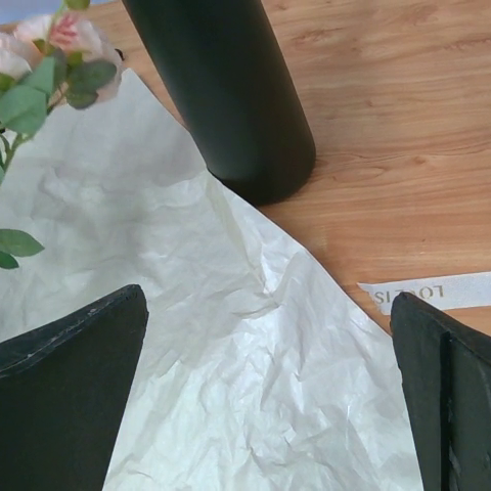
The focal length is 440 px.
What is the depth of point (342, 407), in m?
0.30
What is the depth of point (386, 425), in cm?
28.7
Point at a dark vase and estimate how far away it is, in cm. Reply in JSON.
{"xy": [208, 38], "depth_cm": 26.1}
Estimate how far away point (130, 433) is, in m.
0.33
